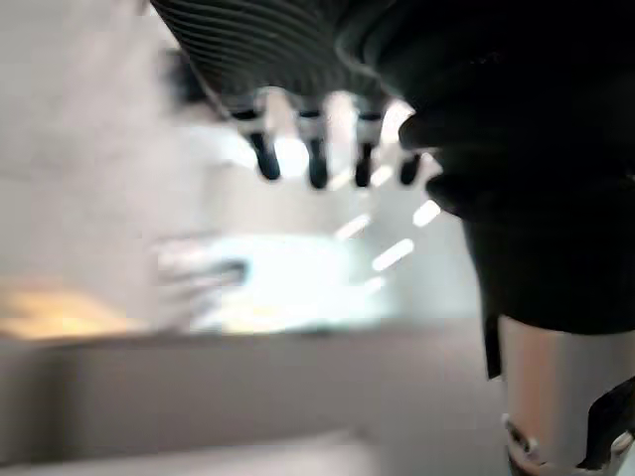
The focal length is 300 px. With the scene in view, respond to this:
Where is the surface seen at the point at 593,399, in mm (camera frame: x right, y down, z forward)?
(103, 60, 107)

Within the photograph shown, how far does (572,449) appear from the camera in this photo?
11.6cm

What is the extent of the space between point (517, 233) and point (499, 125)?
0.036 metres

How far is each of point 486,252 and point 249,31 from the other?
0.110 m

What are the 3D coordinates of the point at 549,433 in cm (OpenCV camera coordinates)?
(9.4, 7.9, 11.7)

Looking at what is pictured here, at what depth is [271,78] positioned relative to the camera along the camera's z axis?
11.2cm

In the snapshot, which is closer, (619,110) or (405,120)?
(619,110)

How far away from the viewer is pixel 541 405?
11.6cm

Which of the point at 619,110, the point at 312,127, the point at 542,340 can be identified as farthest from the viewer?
the point at 312,127

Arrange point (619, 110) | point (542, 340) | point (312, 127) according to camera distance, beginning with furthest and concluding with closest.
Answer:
point (312, 127) > point (542, 340) > point (619, 110)

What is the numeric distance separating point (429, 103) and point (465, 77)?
0.014 metres

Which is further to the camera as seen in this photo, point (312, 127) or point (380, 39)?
point (312, 127)

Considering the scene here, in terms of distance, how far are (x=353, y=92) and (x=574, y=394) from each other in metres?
0.142

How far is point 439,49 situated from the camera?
0.306 ft

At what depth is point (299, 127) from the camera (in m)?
0.154

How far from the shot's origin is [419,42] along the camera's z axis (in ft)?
0.312

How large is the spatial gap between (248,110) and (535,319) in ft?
0.536

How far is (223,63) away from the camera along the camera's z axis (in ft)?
0.358

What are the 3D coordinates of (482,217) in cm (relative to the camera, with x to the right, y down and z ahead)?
(5.8, -0.7, 10.4)

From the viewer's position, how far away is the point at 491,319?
0.413 ft

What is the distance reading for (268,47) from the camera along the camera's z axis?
0.099 meters

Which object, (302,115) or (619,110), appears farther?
(302,115)
